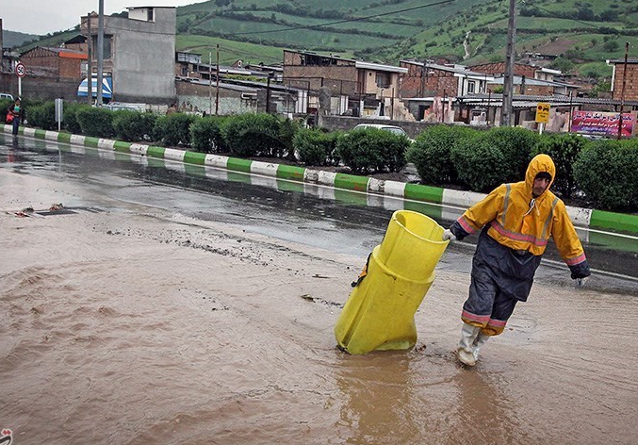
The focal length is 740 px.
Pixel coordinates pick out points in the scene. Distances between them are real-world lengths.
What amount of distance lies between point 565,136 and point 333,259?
7727 millimetres

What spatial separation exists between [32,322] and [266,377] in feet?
6.64

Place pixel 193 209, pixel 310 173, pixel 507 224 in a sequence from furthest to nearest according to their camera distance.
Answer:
pixel 310 173
pixel 193 209
pixel 507 224

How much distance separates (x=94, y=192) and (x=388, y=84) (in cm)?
4646

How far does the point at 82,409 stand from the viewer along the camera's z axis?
4.25 m

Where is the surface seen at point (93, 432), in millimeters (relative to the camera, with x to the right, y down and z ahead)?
(-1209, 1126, 3976)

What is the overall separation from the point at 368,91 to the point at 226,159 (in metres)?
35.7

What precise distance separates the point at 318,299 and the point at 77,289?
2136mm

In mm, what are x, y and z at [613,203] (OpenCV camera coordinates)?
(5250, -344, 13000)

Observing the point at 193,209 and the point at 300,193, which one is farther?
the point at 300,193

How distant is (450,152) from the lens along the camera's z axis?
15500mm

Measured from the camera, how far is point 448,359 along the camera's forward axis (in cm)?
541

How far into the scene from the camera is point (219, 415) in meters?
4.24

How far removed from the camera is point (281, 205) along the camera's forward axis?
1293 centimetres

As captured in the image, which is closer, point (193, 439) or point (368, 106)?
point (193, 439)

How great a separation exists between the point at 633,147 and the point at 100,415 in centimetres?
1134

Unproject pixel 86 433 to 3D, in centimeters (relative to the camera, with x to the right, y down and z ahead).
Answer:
(-124, 113, 396)

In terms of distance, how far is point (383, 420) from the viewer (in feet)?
14.2

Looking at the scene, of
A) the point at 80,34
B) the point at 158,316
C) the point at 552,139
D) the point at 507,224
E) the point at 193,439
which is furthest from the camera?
the point at 80,34

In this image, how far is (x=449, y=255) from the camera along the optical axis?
912cm

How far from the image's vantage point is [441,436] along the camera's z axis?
13.7ft

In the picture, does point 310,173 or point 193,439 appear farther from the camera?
point 310,173

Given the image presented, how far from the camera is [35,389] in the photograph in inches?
177
